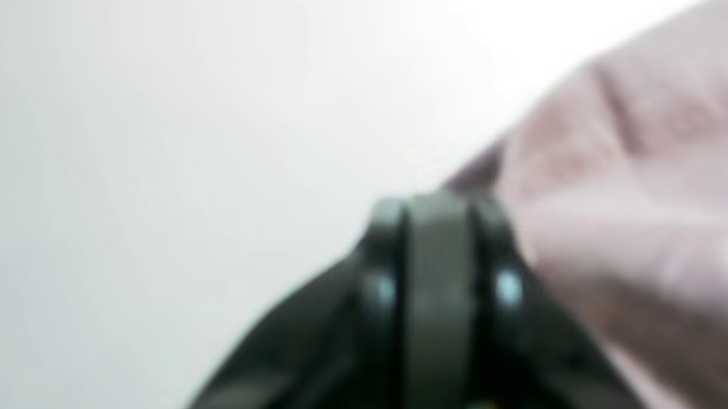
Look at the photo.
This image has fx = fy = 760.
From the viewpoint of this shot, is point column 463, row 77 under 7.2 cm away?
No.
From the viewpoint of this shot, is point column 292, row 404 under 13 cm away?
Yes.
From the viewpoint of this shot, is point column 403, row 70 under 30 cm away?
Yes.
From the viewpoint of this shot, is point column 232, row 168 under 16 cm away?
Yes.
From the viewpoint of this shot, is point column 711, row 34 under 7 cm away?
No.
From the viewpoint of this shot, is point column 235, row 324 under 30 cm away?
Yes.
